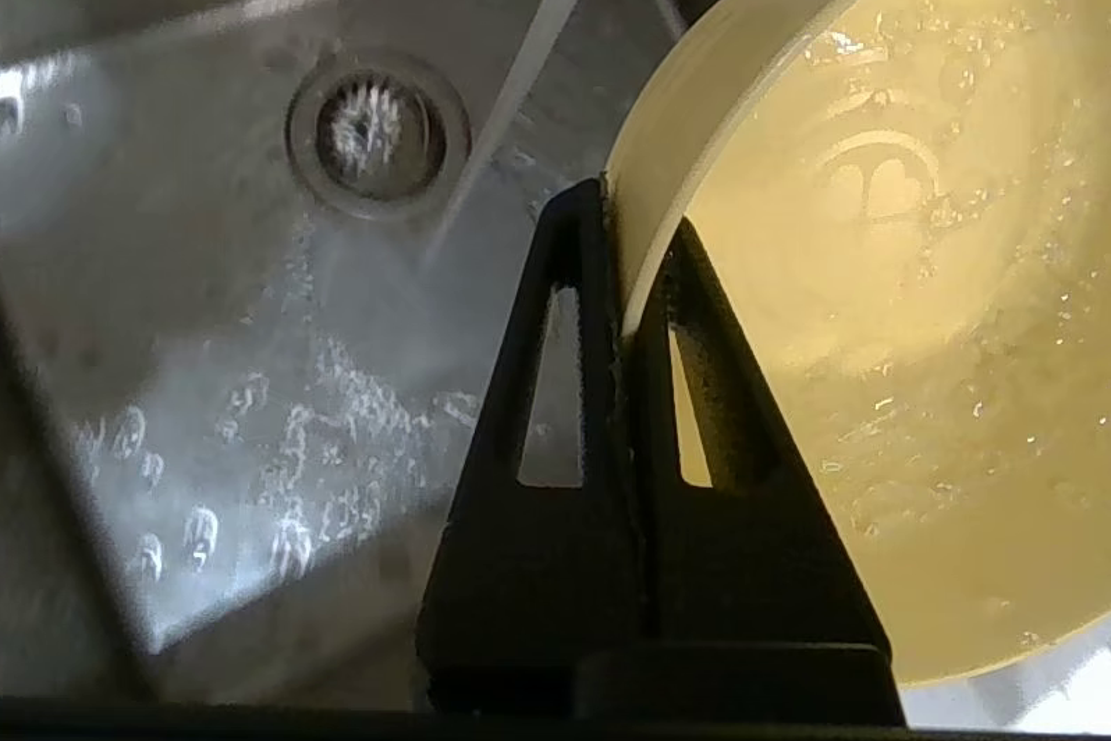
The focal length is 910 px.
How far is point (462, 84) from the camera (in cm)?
60.6
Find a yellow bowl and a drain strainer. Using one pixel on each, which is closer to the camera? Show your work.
Yellow bowl: pixel (1019, 130), depth ~ 16.9 cm
Drain strainer: pixel (376, 116), depth ~ 58.1 cm
Compare the depths: 16.9 < 58.1
Answer: yellow bowl
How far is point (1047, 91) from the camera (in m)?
0.17
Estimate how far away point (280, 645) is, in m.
0.50
